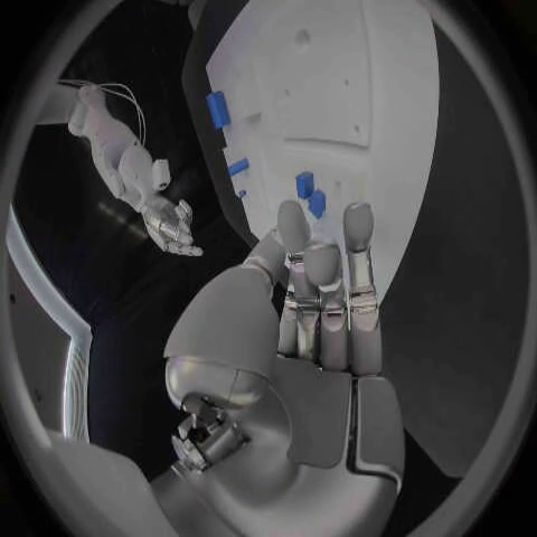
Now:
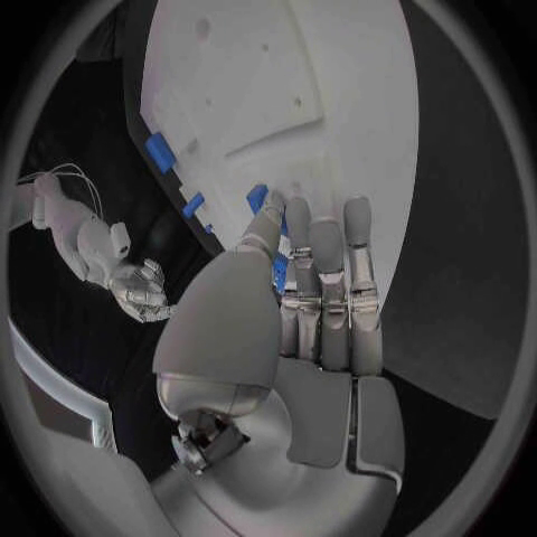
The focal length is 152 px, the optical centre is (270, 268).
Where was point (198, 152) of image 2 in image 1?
[258, 125]
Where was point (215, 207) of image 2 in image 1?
[256, 177]
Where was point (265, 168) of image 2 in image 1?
[316, 162]
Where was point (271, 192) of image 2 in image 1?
[316, 182]
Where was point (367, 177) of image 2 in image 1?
[389, 197]
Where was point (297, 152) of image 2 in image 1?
[344, 161]
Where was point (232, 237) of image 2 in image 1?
[263, 209]
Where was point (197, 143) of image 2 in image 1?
[260, 118]
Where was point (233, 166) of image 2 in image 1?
[288, 149]
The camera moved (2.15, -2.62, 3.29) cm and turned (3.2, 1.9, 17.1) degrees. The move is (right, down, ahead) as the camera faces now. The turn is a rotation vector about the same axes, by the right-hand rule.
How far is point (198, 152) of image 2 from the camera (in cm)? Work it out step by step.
Match in image 1: (258, 125)
Lens distortion: too large to triangulate
Depth ≈ 16.5 cm
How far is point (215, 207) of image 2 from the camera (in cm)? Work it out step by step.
Match in image 1: (256, 177)
Lens distortion: too large to triangulate
Depth ≈ 23.8 cm
